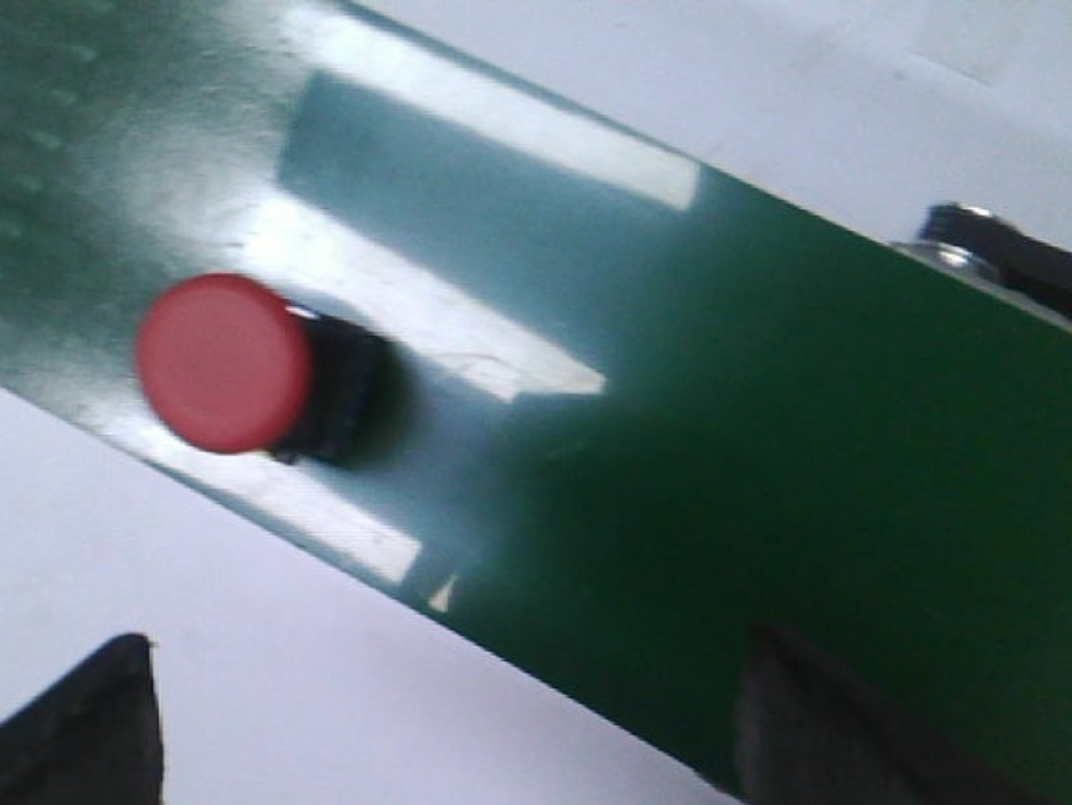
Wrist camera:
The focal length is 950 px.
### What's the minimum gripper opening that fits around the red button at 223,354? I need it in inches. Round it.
1

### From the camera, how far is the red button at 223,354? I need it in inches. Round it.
6

